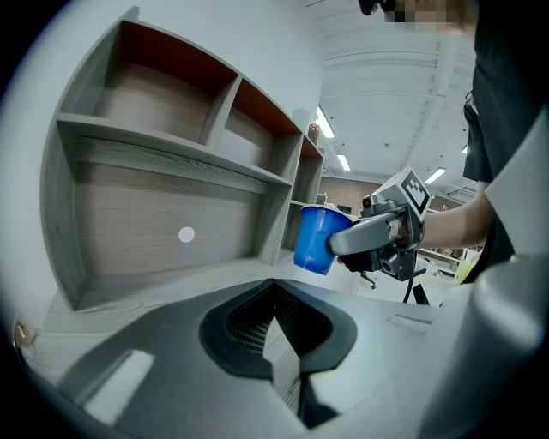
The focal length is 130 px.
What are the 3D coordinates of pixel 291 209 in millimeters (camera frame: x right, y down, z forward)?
(95, -46, 749)

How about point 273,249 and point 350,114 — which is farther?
point 350,114

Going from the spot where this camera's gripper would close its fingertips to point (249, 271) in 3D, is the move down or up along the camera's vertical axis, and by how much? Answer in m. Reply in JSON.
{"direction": "down", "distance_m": 0.144}

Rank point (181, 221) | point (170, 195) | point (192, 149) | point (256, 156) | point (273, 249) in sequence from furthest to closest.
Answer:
point (273, 249) > point (256, 156) > point (181, 221) > point (170, 195) > point (192, 149)

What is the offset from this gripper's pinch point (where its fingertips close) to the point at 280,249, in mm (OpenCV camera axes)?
(26, 132, 614)

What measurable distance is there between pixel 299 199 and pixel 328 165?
185.39 inches

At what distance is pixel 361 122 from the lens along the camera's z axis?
1.986 metres

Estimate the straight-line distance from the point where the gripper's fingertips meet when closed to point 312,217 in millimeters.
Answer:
80

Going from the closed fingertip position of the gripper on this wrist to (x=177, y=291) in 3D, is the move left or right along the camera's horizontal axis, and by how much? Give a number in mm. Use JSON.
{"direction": "left", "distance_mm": 256}

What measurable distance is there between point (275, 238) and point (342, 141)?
3681 mm

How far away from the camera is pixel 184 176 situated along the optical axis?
11.66 inches

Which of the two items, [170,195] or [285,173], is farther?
[285,173]

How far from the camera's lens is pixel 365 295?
1.432 metres

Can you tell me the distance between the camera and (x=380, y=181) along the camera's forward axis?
4.076m

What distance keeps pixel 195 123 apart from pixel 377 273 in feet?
10.874

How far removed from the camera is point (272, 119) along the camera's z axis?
398 millimetres

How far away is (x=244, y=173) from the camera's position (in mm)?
414

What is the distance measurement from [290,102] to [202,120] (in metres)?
0.489

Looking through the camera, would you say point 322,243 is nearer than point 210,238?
Yes

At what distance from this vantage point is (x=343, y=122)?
7.170ft

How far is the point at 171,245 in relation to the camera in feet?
1.037

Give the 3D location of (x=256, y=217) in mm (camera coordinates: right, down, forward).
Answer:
(-81, -1, 555)

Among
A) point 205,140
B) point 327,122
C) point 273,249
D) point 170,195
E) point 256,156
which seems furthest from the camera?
point 327,122

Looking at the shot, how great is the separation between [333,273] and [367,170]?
5203mm

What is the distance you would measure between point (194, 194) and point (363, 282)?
2.461m

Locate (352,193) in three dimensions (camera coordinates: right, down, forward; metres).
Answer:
(3.072, -0.956, 4.615)

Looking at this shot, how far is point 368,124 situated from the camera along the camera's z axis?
1.970m
